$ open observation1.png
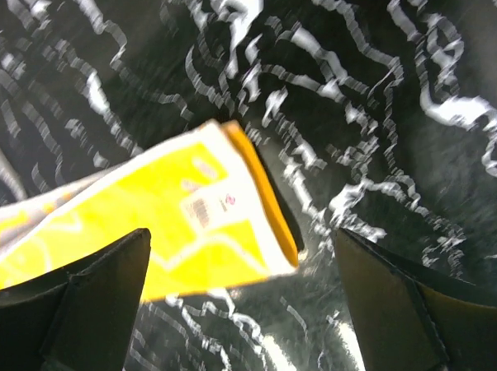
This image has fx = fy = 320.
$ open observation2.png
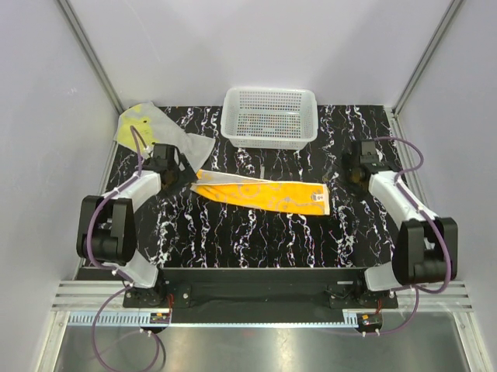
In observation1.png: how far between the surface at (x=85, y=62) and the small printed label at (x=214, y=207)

14.2 cm.

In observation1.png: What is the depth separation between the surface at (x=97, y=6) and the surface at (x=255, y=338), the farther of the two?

6.9 cm.

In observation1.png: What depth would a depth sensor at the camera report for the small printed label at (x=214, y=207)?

23.2 cm.

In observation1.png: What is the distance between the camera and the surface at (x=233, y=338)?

29.3 cm.

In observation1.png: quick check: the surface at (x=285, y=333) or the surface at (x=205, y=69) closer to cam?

The surface at (x=205, y=69).

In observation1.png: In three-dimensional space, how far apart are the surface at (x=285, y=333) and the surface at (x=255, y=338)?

3.1 cm.

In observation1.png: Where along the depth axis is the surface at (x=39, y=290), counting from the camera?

7.8 cm.

